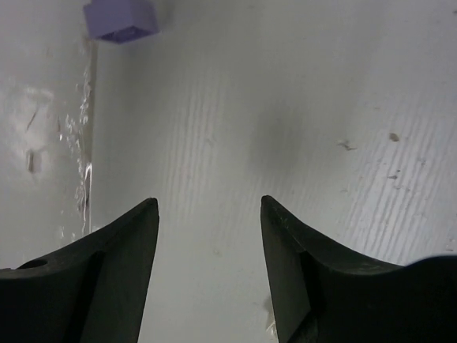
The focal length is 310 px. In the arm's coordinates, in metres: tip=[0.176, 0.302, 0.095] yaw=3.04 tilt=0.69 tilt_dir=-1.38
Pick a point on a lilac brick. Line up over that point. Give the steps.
Lilac brick: at (121, 15)
Going straight down, the gripper lands at: (237, 170)
Error right in the picture ≈ -0.064 m
Error up in the picture ≈ 0.098 m
Picture right, in the arm's axes = (cos(yaw), sin(yaw)) = (cos(3.04), sin(3.04)) = (-0.995, 0.101)
Picture up, in the arm's axes = (-sin(yaw), cos(yaw)) = (-0.101, -0.995)
Move = error right × picture right + error up × picture up = -0.064 × (-0.995, 0.101) + 0.098 × (-0.101, -0.995) = (0.054, -0.104) m
Goal = tip + move = (0.176, 0.302) + (0.054, -0.104) = (0.230, 0.198) m
Length of the move = √(0.054² + (-0.104)²) = 0.117 m
Lined up before the move (within 0.02 m)? 0.117 ≥ 0.02, so no
